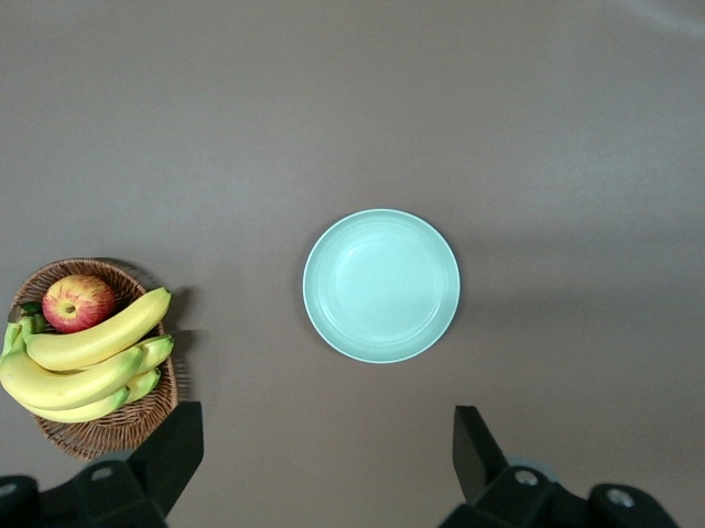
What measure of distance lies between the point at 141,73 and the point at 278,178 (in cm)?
21.8

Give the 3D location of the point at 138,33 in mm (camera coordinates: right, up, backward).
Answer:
(-275, 297, -534)

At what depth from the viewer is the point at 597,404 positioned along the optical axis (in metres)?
0.577

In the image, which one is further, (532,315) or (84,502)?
(532,315)

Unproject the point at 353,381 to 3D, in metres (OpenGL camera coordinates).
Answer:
(-0.004, -0.153, -0.581)

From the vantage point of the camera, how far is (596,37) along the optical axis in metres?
0.525

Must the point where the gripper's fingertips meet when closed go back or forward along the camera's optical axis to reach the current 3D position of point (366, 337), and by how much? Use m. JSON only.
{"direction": "forward", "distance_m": 0.400}

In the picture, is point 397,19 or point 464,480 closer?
point 464,480

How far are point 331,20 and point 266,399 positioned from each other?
503mm

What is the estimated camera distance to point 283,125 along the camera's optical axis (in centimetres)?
54.4

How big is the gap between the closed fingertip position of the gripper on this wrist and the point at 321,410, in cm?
44.4

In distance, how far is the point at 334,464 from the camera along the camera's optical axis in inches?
23.41

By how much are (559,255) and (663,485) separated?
1.174 ft

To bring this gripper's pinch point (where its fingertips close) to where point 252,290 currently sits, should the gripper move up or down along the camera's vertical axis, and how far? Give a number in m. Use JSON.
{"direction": "up", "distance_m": 0.033}

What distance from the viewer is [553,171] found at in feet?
1.785

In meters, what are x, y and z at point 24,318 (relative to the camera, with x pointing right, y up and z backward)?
(-0.409, -0.061, -0.522)

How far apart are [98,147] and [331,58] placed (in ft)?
1.057

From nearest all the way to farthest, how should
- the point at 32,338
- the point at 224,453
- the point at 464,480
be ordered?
the point at 464,480
the point at 32,338
the point at 224,453

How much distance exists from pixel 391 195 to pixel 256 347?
272mm

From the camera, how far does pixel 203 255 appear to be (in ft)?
1.854

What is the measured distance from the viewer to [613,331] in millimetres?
567

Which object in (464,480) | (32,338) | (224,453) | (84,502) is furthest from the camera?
(224,453)

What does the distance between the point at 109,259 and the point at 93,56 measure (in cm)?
25.9

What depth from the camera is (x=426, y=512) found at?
600 millimetres

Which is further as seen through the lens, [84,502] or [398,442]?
[398,442]

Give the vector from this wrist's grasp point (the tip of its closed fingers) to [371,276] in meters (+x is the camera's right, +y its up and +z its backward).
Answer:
(0.031, 0.052, -0.395)

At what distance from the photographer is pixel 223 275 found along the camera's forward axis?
22.35 inches
